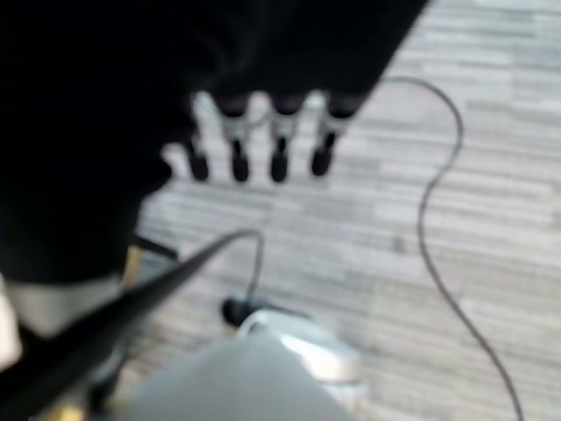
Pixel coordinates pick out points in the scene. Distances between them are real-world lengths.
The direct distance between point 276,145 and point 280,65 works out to 7.0cm.
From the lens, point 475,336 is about 54.3cm away.
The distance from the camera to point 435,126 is 70.9cm.
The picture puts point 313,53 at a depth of 7.9cm.
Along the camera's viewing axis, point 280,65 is 8.3cm out.
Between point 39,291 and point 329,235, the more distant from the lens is point 329,235.
